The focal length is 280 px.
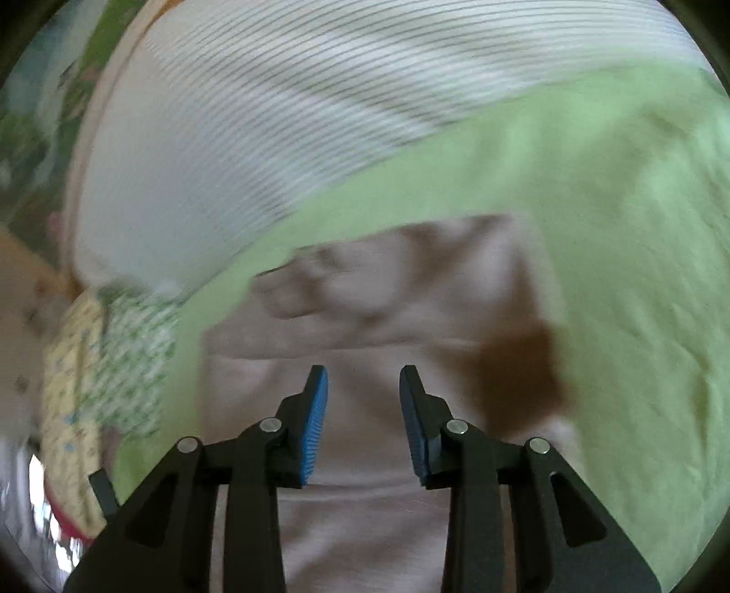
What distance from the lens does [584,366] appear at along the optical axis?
0.142 meters

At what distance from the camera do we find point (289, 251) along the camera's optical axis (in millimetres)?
370

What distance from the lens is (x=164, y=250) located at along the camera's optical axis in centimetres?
40.6

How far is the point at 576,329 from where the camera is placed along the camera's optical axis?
0.156m

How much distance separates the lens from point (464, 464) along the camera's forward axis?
60 millimetres

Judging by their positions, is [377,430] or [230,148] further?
[230,148]

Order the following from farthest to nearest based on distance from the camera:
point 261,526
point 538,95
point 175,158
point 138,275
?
point 138,275 > point 175,158 > point 538,95 > point 261,526

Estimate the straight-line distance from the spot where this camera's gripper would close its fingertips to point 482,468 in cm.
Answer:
7.8

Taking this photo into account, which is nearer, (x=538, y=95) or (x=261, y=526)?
(x=261, y=526)

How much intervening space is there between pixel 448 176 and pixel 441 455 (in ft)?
0.889

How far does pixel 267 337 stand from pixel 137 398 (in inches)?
18.40

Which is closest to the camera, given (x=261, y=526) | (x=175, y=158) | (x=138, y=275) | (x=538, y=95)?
(x=261, y=526)

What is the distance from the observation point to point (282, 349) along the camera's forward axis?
1.028ft

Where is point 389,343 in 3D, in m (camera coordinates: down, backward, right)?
(0.037, -0.234, 0.022)

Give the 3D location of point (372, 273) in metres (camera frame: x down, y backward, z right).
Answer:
(-0.026, -0.271, 0.009)

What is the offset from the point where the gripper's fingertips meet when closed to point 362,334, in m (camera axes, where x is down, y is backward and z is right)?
(-0.005, -0.124, -0.002)

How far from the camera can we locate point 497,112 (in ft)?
0.756

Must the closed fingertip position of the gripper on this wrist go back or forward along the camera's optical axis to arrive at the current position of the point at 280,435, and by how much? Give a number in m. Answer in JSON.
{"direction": "back", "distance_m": 0.057}

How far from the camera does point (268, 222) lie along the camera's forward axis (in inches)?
15.06

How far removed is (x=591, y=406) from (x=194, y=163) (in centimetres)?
46.2

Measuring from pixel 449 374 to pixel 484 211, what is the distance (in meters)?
0.161

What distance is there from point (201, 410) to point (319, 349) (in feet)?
0.936

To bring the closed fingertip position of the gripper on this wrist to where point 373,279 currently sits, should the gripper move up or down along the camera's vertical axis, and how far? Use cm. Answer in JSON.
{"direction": "up", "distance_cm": 5.5}

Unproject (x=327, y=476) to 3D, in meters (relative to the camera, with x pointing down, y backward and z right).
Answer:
(0.165, -0.224, -0.033)

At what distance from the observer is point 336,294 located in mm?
280

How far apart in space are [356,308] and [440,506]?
18.9 cm

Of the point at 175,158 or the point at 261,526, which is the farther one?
the point at 175,158
